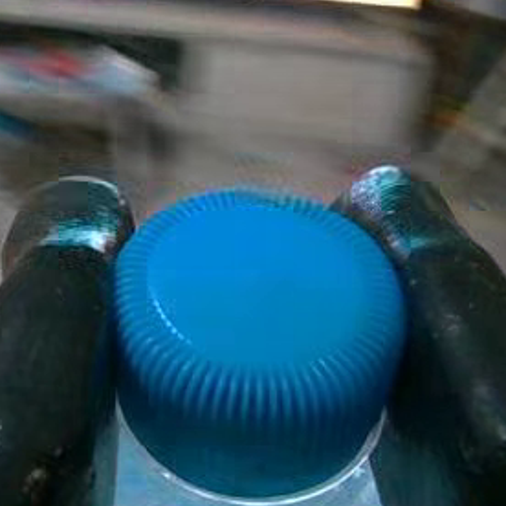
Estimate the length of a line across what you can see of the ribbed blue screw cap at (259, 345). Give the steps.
Actual size ≈ 2.7 cm
Endpoints: (118, 345), (402, 345)
Apparent size = 402 − 118 = 284 px
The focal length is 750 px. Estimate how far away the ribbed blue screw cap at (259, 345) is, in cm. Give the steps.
Distance = focal length × actual size / apparent size = 750 × 2.7 / 284 = 7.1 cm
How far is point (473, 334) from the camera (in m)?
0.07
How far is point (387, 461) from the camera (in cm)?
7.7
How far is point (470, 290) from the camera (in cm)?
7.0
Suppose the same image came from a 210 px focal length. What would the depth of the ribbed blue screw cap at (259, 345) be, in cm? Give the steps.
Distance = focal length × actual size / apparent size = 210 × 2.7 / 284 = 2.0 cm
